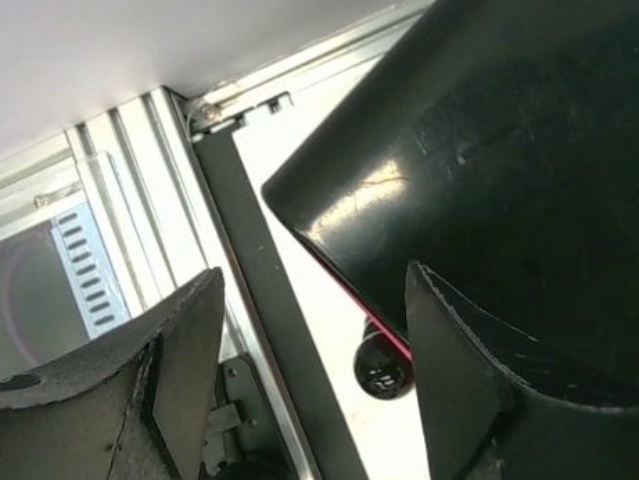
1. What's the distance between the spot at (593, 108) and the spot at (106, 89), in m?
0.324 metres
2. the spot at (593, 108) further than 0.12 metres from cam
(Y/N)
Y
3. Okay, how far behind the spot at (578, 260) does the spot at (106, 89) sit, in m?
0.182 metres
